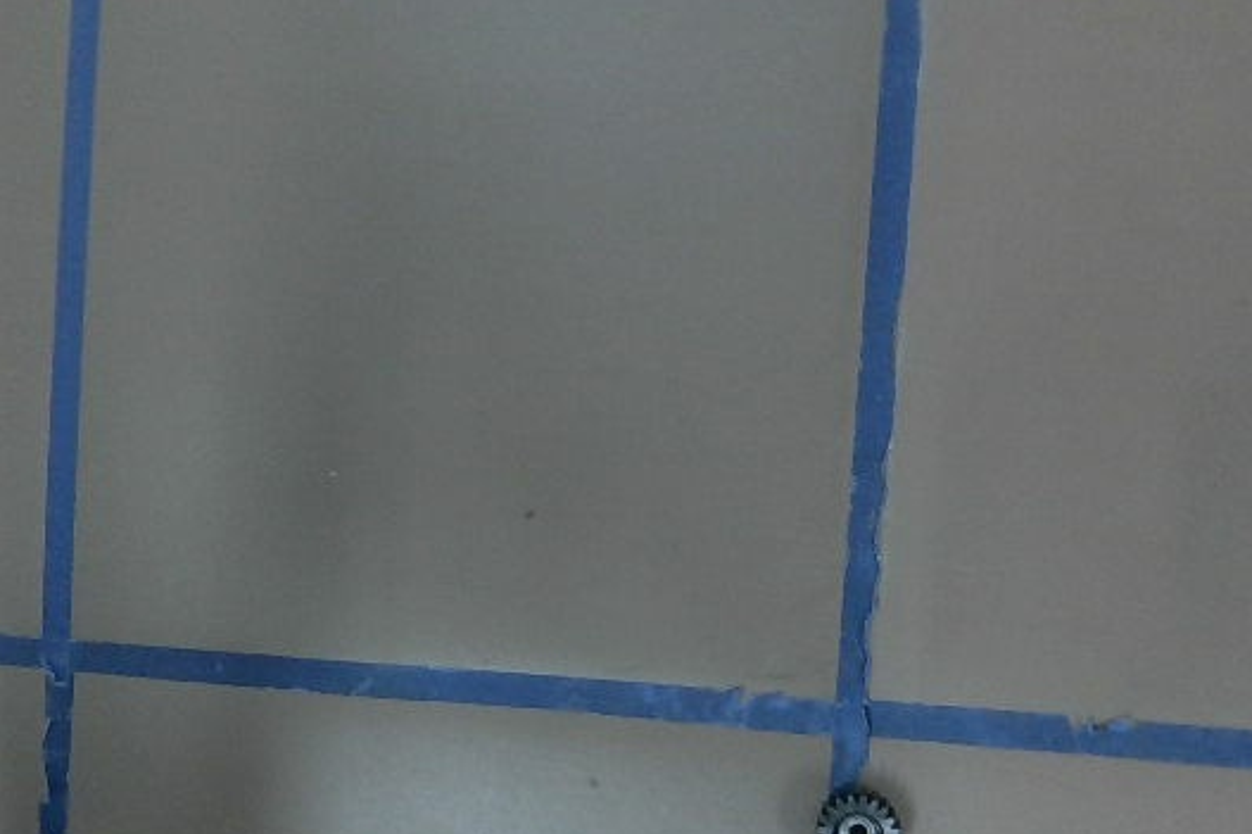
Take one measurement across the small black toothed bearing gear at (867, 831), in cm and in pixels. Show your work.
Actual size ≈ 2.2 cm
Opposite edges: (818, 831), (901, 831)
Size in the image = 901 - 818 = 83 px
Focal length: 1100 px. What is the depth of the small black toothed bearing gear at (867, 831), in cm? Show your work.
Depth = focal length * actual size / size in the image = 1100 * 2.2 / 83 = 29.2 cm
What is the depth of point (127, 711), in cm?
33.8
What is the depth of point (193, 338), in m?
0.331
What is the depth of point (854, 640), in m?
0.296
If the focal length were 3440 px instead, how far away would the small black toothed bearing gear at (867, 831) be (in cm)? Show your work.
Depth = focal length * actual size / size in the image = 3440 * 2.2 / 83 = 91.2 cm
